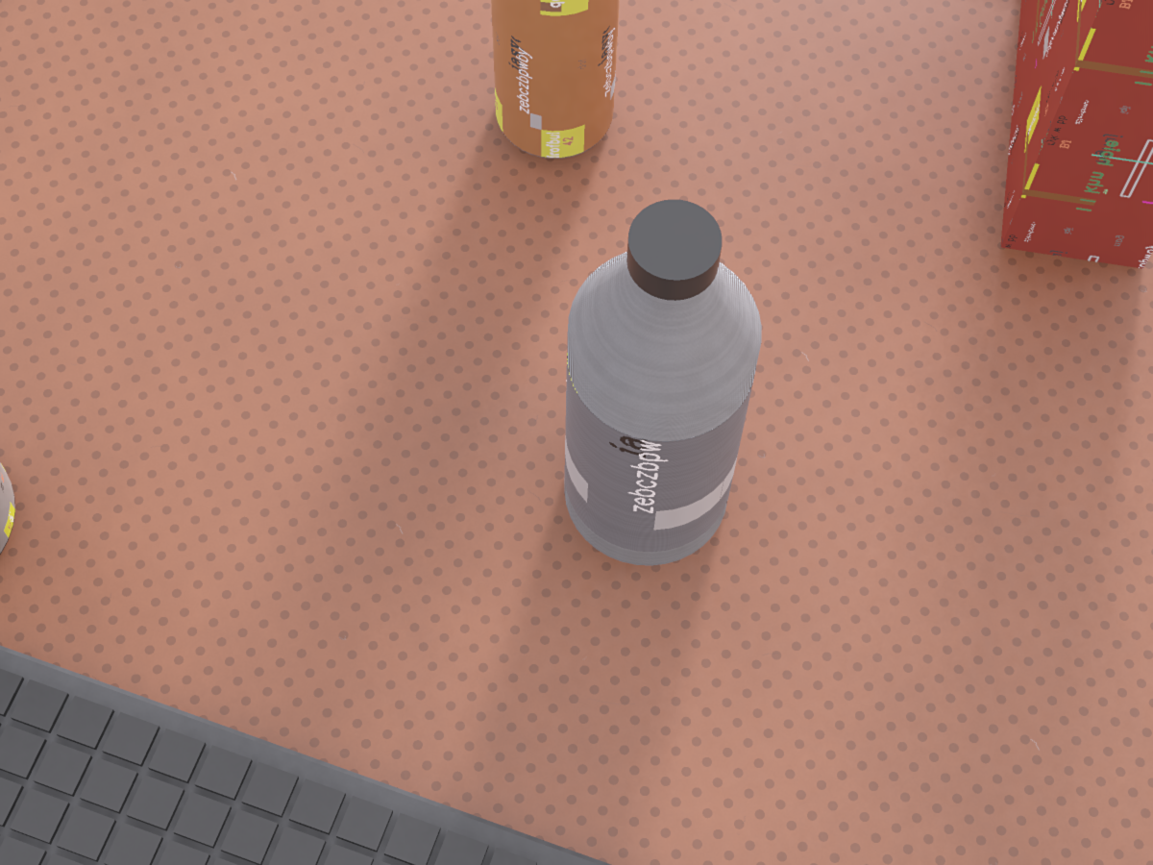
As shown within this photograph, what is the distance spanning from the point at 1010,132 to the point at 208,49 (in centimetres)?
36.7

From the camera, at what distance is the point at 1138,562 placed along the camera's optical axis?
77.0cm

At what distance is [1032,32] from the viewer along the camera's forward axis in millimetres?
839

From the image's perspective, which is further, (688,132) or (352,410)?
(688,132)

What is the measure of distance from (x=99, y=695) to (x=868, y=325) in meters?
0.352

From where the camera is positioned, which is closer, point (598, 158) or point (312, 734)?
point (312, 734)

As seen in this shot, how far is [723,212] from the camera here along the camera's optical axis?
83.9 cm

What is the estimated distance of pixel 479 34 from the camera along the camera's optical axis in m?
0.879

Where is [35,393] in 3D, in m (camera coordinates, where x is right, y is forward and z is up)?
(-0.227, 0.796, 0.016)

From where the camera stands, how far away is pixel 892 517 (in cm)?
77.7

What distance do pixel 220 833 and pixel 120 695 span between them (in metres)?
0.068

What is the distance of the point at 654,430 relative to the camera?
65.3 cm

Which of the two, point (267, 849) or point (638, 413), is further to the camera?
point (267, 849)

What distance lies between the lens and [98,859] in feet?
2.288

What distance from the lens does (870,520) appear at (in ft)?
2.546

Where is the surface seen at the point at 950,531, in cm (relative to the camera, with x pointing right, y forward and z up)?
(15.3, 77.4, -4.1)

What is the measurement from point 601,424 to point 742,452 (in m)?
0.137

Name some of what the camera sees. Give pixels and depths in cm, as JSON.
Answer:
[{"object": "bottle", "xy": [657, 388], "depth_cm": 63.6}]
